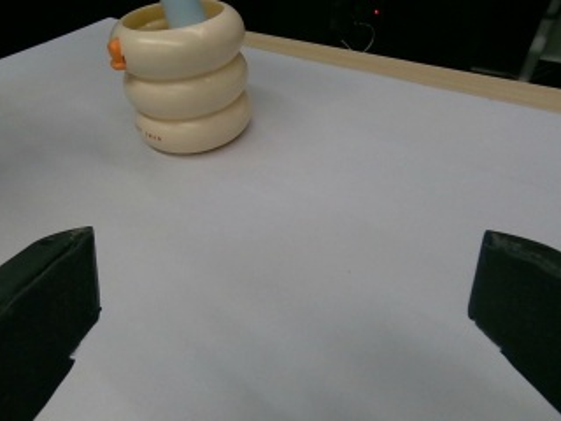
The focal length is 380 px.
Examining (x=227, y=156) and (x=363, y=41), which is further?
(x=363, y=41)

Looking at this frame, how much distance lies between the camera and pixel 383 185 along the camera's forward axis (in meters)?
0.280

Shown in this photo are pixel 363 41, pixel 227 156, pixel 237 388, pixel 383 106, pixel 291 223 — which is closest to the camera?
pixel 237 388

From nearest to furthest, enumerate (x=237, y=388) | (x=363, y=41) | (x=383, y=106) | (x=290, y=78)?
(x=237, y=388), (x=383, y=106), (x=290, y=78), (x=363, y=41)

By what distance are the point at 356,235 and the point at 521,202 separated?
0.367 ft

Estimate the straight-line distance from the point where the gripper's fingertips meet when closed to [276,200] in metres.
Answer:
0.160

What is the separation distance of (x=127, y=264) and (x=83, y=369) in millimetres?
68

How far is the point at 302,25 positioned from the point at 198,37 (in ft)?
4.006

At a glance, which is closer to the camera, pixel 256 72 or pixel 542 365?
pixel 542 365

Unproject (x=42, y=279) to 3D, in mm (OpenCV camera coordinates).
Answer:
(-42, 12, 63)

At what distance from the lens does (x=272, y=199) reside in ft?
0.894

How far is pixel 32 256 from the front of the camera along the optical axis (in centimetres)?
6.9

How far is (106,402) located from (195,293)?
7.0cm

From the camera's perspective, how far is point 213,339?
195 millimetres

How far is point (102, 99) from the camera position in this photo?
40.3 cm

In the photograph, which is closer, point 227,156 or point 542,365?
point 542,365

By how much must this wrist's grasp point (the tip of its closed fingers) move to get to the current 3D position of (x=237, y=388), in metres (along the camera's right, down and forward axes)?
(-0.019, 0.075, 0.065)

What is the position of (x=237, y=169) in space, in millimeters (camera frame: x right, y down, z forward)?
(-34, -33, 299)

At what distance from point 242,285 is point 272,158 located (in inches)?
4.87

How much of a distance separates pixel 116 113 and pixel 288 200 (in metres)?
0.226

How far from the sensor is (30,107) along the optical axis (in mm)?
397

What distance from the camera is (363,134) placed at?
0.330 meters

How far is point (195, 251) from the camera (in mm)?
239

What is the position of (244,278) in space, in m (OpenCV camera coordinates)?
(-0.021, 0.040, 0.223)

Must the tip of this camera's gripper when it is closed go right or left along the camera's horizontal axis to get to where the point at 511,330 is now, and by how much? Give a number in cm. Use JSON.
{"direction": "right", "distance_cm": 4.9}

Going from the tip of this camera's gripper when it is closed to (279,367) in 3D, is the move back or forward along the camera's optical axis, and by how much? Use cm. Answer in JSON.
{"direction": "forward", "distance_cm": 7.2}

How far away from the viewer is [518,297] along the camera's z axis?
8.0 cm
